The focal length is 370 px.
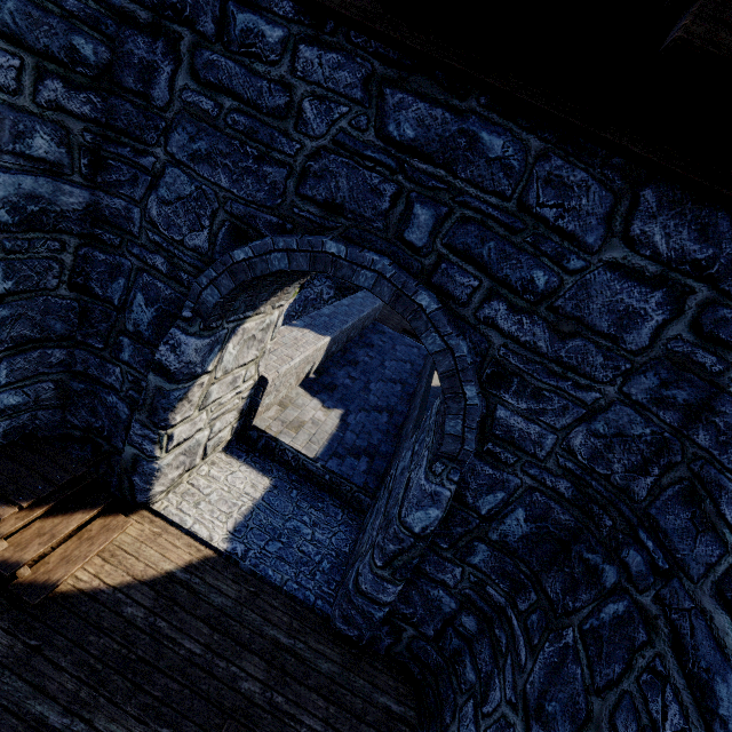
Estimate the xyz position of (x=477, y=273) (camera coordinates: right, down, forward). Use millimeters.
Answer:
(954, -788, 3131)

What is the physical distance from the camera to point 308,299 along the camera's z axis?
15.7m

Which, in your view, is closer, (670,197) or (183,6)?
(670,197)

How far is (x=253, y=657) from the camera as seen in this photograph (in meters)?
4.13

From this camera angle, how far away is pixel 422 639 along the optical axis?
4598 mm

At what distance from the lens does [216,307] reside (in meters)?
3.82

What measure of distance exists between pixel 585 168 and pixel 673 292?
117 cm

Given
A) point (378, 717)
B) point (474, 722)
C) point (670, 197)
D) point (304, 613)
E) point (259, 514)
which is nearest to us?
point (670, 197)

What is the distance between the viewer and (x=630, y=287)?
9.46 ft

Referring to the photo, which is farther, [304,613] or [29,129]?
[304,613]

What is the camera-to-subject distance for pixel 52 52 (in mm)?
2916

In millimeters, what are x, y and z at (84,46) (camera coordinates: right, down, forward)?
(-2356, -2671, 3059)

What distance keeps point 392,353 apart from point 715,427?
35.1ft

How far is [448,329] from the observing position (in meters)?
3.24

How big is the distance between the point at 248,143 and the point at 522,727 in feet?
18.3

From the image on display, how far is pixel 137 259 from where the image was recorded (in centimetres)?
393

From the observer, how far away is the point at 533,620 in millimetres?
3625

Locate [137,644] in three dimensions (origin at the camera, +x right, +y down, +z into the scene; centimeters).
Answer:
(-236, 288, 379)

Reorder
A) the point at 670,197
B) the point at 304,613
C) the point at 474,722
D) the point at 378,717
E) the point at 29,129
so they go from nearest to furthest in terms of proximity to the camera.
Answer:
the point at 670,197 → the point at 29,129 → the point at 474,722 → the point at 378,717 → the point at 304,613

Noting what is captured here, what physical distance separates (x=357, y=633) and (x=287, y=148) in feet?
17.6

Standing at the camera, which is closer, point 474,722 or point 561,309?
point 561,309

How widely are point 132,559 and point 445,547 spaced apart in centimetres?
375

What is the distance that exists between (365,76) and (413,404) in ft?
23.7
